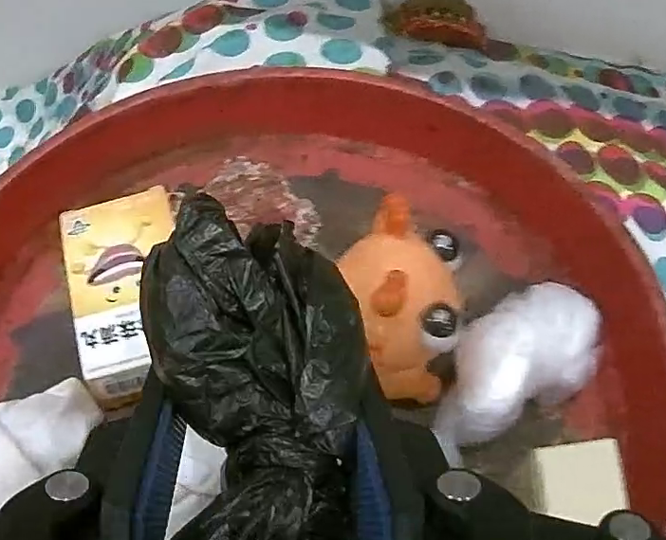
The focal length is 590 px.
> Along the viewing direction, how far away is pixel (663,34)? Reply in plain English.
It's roughly 35.1 centimetres from the lens.
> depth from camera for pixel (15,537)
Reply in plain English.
About 6.2 centimetres.
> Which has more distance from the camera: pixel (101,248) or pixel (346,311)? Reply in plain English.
Probably pixel (101,248).
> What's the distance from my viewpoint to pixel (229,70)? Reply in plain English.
Roughly 31.0 centimetres from the viewpoint.
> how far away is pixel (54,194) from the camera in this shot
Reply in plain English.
Looks like 26.5 centimetres.
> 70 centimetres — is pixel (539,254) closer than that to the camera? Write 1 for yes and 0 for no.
1
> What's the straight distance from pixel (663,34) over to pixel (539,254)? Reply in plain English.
Estimated: 22.5 centimetres.
